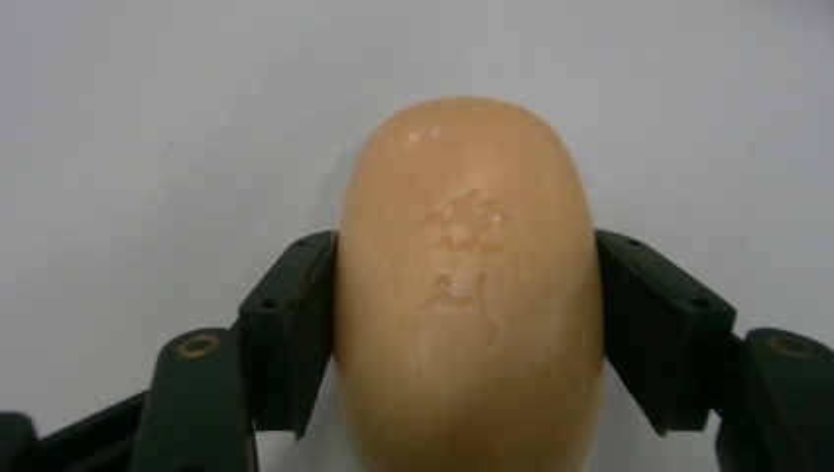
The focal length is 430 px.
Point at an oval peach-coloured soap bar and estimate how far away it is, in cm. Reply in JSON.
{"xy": [467, 339], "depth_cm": 7.4}
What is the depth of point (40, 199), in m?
0.128
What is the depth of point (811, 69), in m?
0.129
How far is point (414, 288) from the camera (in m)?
0.077
